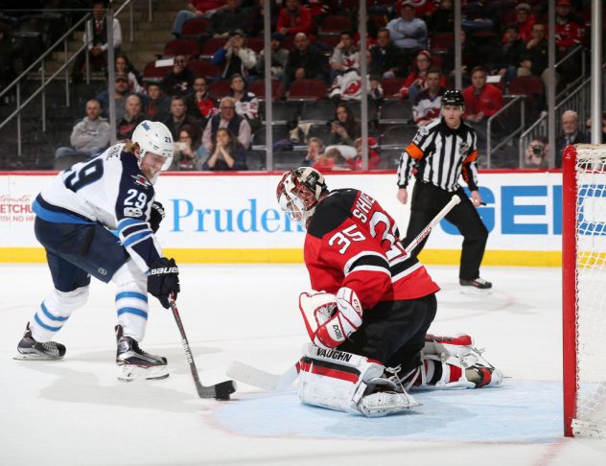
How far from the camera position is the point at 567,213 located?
6028 mm

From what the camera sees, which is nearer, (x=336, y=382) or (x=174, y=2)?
(x=336, y=382)

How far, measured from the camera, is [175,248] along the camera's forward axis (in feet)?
55.0

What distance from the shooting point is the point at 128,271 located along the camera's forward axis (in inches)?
327

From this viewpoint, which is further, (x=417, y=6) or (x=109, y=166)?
(x=417, y=6)

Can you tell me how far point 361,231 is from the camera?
651cm

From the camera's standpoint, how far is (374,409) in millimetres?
6503

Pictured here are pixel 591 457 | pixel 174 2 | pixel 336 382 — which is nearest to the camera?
pixel 591 457

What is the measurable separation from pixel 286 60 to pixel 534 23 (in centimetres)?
250

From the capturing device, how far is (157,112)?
17.7 m

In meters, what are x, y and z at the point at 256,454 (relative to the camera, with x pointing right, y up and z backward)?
(-0.14, -0.65, -5.85)

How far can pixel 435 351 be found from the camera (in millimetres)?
7555

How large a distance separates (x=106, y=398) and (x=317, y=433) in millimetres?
1455

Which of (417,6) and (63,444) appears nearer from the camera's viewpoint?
(63,444)

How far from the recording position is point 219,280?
1461cm

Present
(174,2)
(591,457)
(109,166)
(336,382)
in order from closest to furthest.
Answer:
(591,457)
(336,382)
(109,166)
(174,2)

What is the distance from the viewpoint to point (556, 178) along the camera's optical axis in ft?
50.7

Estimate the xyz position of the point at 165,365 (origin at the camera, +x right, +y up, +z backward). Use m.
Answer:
(-0.58, -0.56, -8.38)

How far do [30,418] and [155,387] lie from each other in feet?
3.47

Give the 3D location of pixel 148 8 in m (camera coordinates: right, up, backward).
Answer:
(-1.48, 2.15, -19.06)

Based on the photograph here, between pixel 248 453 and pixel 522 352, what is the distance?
3381 mm

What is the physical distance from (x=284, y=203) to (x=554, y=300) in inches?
229

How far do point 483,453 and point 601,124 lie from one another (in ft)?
30.8
